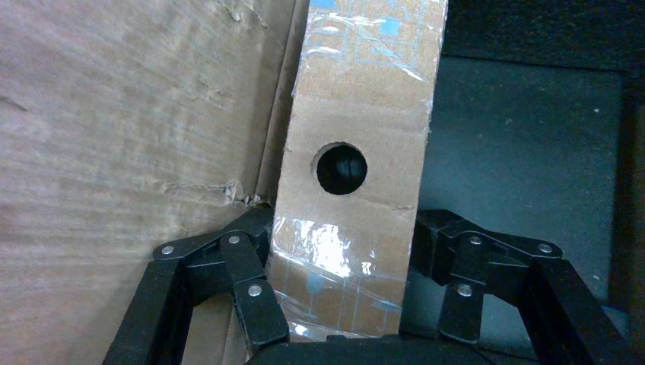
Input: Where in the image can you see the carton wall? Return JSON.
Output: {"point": [115, 151]}
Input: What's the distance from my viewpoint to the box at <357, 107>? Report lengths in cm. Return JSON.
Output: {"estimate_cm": 12.5}
